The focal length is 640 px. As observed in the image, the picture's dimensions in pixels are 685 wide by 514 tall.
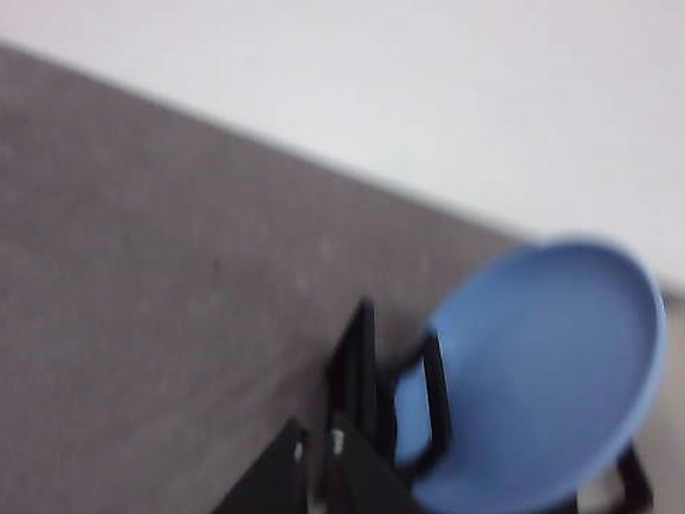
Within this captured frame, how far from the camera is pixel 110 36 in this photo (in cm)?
71.0

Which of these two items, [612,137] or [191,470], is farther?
[612,137]

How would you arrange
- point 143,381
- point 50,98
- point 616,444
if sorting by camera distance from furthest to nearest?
point 50,98 → point 143,381 → point 616,444

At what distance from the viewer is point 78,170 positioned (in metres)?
0.579

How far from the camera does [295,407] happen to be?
0.449 m

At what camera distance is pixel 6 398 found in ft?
1.209

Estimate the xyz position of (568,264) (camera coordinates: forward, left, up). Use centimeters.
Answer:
(44.0, -15.2, -0.5)

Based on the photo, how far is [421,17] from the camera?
680 mm

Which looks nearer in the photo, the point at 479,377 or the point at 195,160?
the point at 479,377

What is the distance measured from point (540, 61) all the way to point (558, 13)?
4.9cm

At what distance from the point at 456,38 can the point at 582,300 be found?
1.230ft

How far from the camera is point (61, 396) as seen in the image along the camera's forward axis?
0.384m

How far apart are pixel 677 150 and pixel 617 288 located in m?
0.429

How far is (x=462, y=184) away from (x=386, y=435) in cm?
42.3

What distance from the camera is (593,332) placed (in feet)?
1.293

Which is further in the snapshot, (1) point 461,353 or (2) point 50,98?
(2) point 50,98

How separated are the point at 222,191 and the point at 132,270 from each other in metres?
0.170

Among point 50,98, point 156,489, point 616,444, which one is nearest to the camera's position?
point 616,444

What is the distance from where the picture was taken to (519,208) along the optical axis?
2.607 feet

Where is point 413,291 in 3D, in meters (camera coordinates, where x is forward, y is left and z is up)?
(0.626, -0.069, -0.034)

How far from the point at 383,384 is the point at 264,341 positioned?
0.324 feet

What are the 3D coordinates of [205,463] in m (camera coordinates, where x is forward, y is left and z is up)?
(0.384, 0.083, -0.126)

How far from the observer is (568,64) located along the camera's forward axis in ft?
2.290
